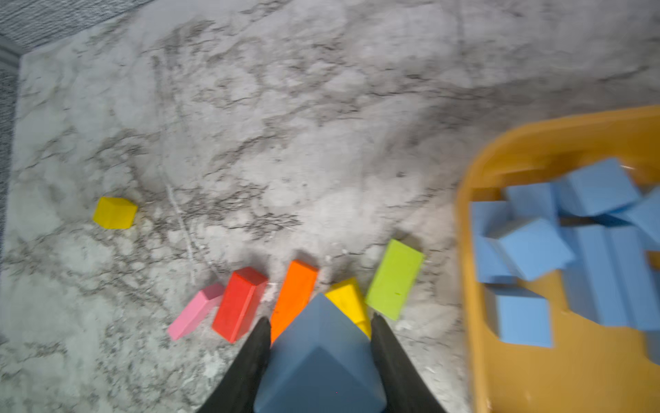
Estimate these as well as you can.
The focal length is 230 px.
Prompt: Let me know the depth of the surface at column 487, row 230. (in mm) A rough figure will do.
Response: 186 millimetres

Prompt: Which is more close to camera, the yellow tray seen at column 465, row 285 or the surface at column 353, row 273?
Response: the yellow tray seen at column 465, row 285

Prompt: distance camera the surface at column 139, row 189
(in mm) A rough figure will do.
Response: 326 millimetres

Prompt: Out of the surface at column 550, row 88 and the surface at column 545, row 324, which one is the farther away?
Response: the surface at column 550, row 88

